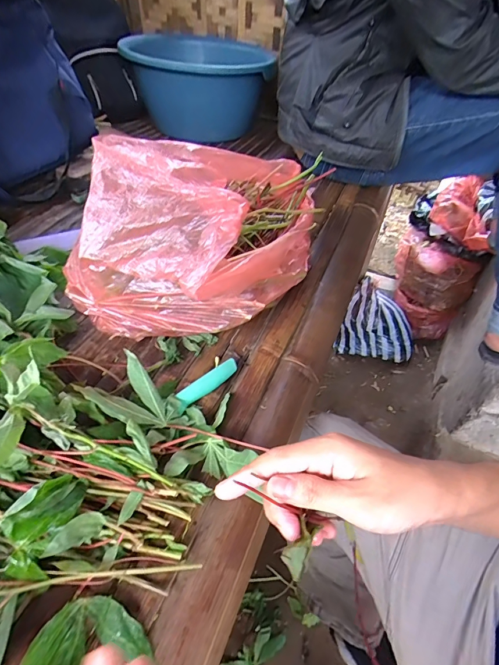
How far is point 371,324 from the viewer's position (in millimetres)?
1290

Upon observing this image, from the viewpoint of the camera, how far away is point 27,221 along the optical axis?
69.9 cm

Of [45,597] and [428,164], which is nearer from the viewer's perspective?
[45,597]

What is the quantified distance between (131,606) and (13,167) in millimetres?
758

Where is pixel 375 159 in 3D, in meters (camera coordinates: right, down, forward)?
(0.253, -0.344, 0.751)

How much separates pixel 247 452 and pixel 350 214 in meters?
0.58

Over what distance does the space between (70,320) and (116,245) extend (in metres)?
0.20

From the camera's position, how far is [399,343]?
129.3cm

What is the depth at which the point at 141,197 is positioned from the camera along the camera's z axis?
0.37 metres

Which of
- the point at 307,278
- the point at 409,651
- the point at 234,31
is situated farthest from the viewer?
the point at 234,31

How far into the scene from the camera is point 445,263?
124.1 cm

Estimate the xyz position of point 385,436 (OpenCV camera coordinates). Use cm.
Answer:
(40.4, 31.1, 107.6)

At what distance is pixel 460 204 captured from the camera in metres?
1.21

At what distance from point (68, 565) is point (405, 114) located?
837 millimetres

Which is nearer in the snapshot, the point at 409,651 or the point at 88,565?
the point at 88,565

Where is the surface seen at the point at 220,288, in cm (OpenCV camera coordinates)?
(-3.0, -4.5, 39.0)

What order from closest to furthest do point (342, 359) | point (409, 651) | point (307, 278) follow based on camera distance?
point (409, 651)
point (307, 278)
point (342, 359)

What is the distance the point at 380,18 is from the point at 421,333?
3.130ft

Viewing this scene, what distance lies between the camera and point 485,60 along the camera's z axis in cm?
59.4

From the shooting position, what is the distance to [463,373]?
3.482 feet

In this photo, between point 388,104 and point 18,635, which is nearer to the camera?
point 18,635

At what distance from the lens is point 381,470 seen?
0.23m

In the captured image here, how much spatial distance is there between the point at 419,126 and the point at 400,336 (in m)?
0.74
